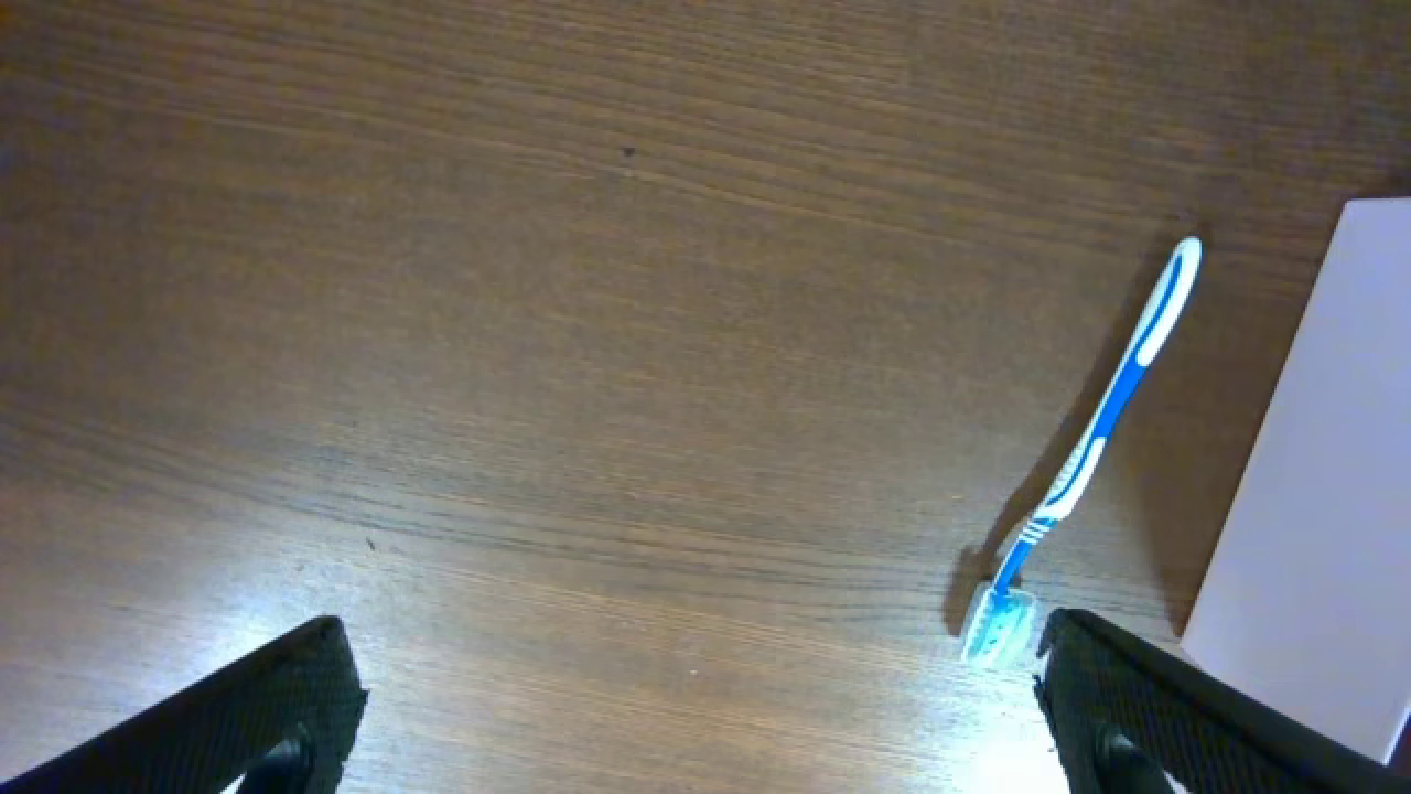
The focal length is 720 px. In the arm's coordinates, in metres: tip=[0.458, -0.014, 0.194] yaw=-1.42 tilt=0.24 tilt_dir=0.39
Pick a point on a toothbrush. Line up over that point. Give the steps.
Toothbrush: at (997, 631)
Going straight down, the gripper lands at: (734, 372)
Gap right in the image ≈ 0.114 m
Gap up in the image ≈ -0.106 m
Image right, in the arm's axes = (cos(yaw), sin(yaw)) = (cos(-1.42), sin(-1.42)) = (0.150, -0.989)
Image up, in the arm's axes = (-sin(yaw), cos(yaw)) = (0.989, 0.150)
Move = gap right × image right + gap up × image up = 0.114 × (0.150, -0.989) + (-0.106) × (0.989, 0.150) = (-0.088, -0.129) m
Target = tip + move = (0.458, -0.014) + (-0.088, -0.129) = (0.370, -0.143) m
Length of the move = √((-0.088)² + (-0.129)²) = 0.156 m
Lined up already (within 0.02 m)? 0.156 ≥ 0.02, so no
